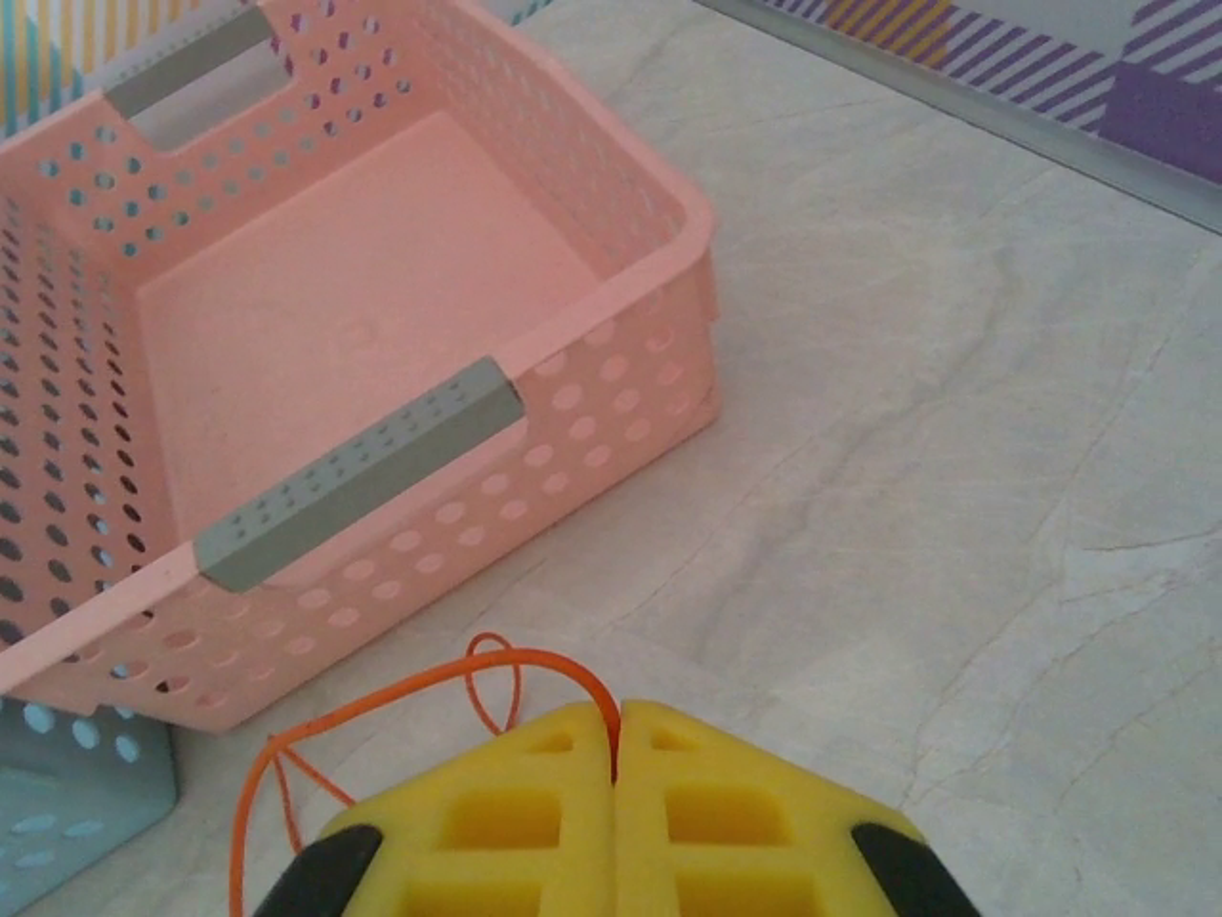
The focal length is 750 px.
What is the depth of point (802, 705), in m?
0.193
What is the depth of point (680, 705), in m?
0.201
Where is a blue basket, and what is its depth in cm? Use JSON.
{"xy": [86, 782], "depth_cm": 19.5}
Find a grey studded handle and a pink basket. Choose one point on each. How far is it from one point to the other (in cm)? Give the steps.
Grey studded handle: at (464, 411), depth ≈ 16.7 cm
Pink basket: at (333, 344), depth ≈ 32.0 cm
Offset across the image ≈ 9.3 cm
Depth offset = 32.0 - 16.7 = 15.3 cm
Straight-line distance = √(offset across the image² + depth offset²) = √(9.3² + 15.3²) = 17.9 cm
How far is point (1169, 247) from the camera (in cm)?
23.5
